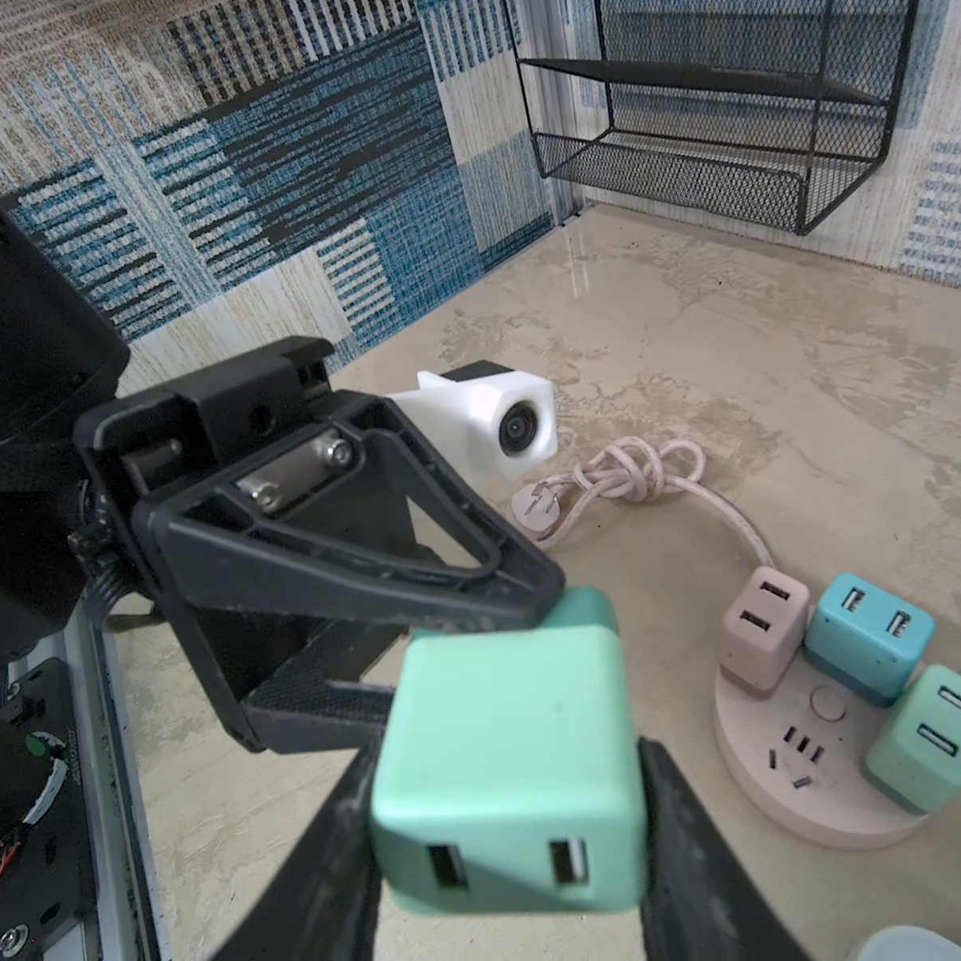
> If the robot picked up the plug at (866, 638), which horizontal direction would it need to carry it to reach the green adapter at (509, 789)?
left
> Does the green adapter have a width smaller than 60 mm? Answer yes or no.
yes
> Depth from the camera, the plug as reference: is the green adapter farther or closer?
closer
